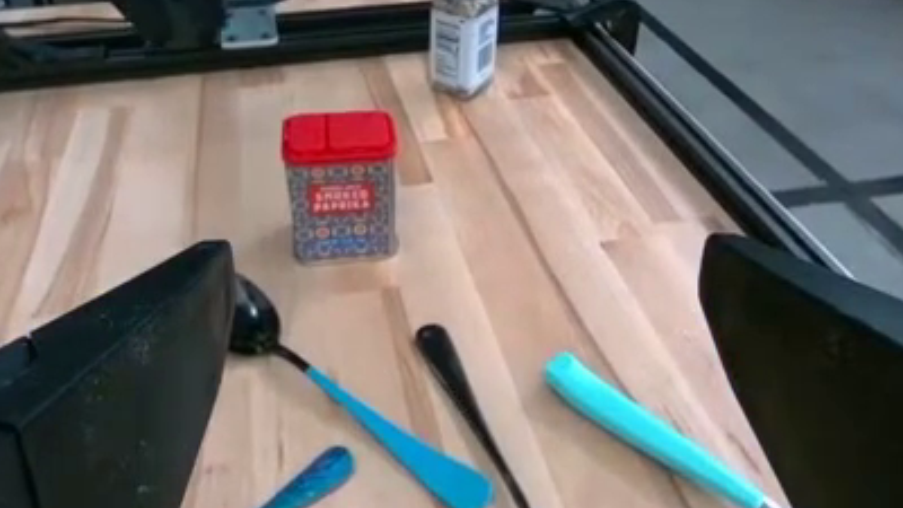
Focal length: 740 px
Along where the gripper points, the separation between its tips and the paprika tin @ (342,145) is 294 millimeters.
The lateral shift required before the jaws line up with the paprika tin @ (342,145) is 53 millimeters left.
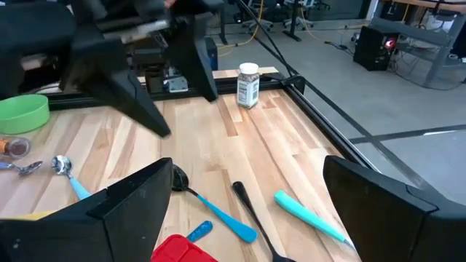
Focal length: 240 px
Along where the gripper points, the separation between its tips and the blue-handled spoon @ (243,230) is 163 millimeters.
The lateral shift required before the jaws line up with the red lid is 63 millimeters left.
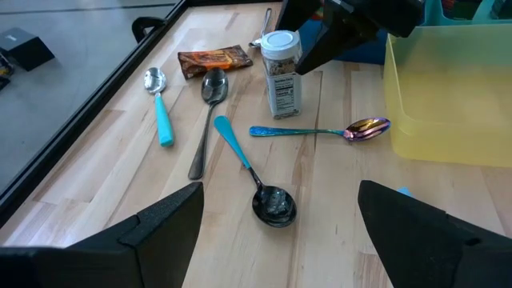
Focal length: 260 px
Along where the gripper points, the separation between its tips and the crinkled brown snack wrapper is 399 millimeters.
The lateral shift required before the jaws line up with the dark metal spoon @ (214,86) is 80 millimeters left.
